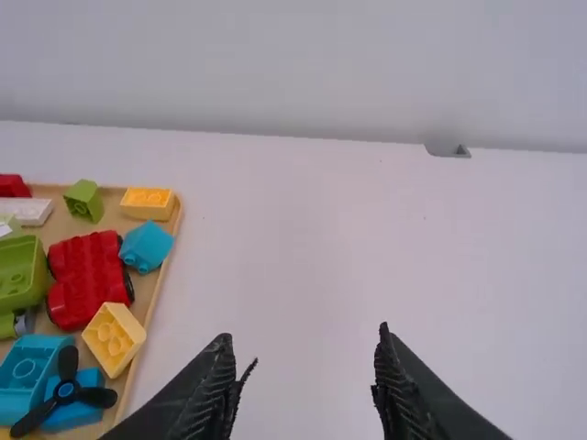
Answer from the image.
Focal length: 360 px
Suppose a coordinate system puts the blue plastic block at (148, 243) at a higher x than the white block at (31, 211). Toward which image side, left or right, does x increase? Answer: Right
If you traced a finger across the picture starting from its left side, would it hit the red block at (13, 187) after the smaller yellow block at (113, 335)? Answer: No
If the image were flipped vertically, which would be further left, the blue plastic block at (148, 243) or the white block at (31, 211)? Answer: The white block
Calling sorted(objects, key=lambda o: o.y) on pixel coordinates with y pointing down, which is last, the white block at (31, 211) or the smaller yellow block at (113, 335)? Answer: The smaller yellow block
